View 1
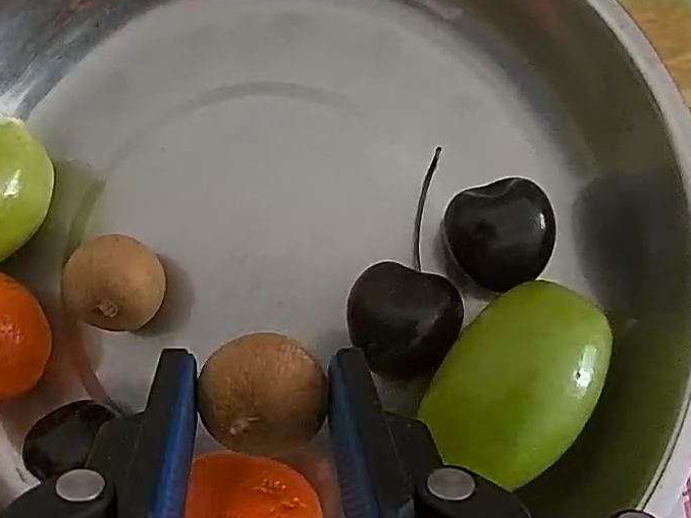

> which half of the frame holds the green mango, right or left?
right
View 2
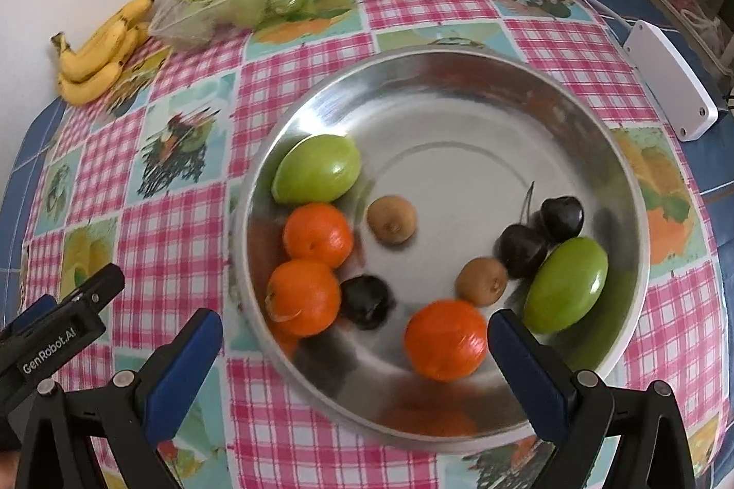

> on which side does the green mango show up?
right
